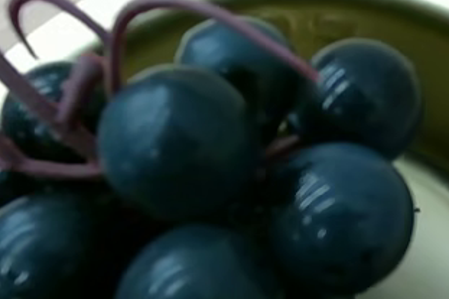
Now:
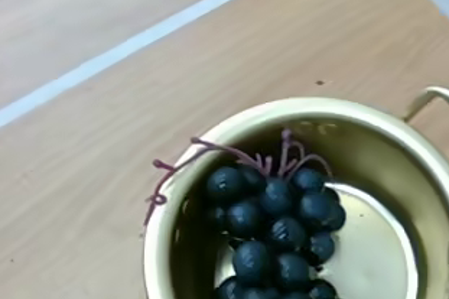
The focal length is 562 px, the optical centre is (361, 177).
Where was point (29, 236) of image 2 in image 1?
out of view
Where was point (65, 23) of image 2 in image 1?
out of view
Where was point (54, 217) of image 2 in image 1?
out of view
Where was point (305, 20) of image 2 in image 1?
out of view
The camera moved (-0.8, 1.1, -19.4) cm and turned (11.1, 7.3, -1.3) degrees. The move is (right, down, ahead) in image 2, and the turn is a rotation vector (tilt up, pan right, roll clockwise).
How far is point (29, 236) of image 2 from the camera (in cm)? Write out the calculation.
Match in image 1: out of view, so can't triangulate
Depth ≈ 33.7 cm
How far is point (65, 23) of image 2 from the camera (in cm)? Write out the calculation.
Match in image 1: out of view, so can't triangulate
Depth ≈ 40.1 cm
